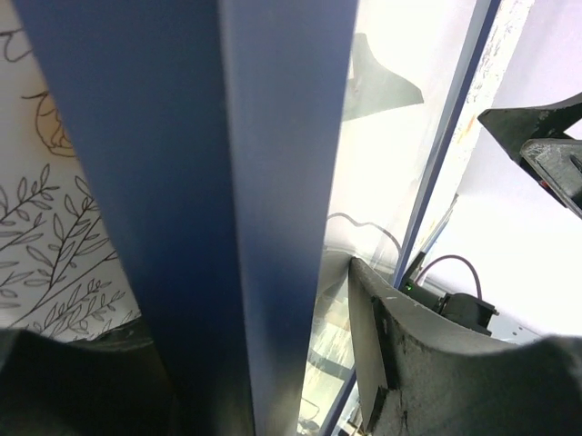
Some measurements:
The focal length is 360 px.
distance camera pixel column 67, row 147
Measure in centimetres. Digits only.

7.9

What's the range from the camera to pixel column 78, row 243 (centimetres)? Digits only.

9.1

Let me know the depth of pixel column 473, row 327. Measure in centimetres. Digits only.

55.2

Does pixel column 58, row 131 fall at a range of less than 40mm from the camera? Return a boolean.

False

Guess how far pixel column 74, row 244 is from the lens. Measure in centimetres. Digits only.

9.0

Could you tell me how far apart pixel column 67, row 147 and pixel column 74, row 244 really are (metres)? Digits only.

0.026

